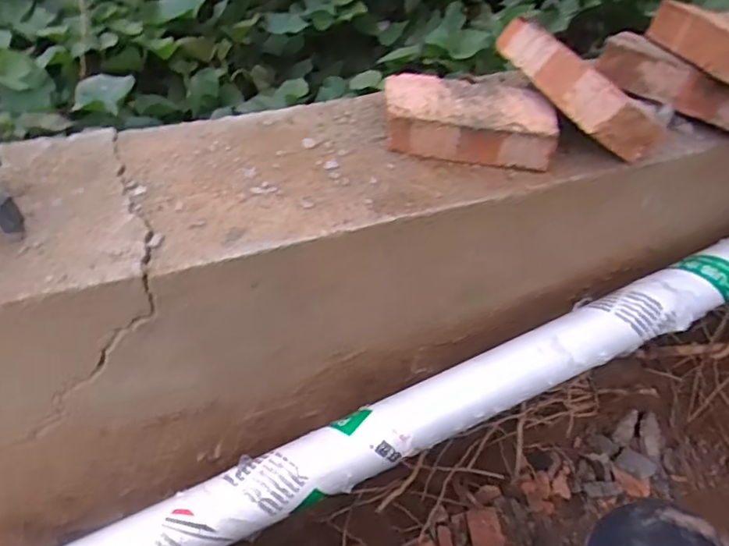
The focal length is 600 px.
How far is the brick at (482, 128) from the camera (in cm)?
71.8
